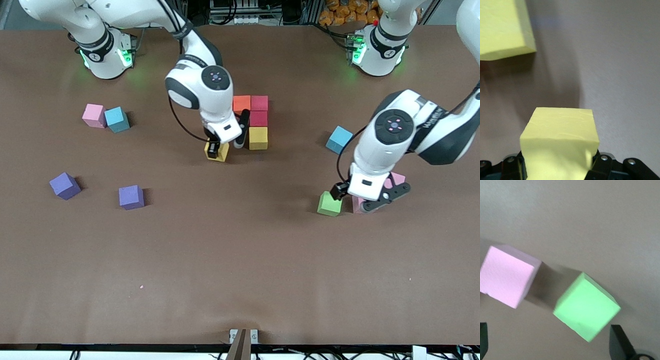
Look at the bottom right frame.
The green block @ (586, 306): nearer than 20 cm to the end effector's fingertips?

Yes

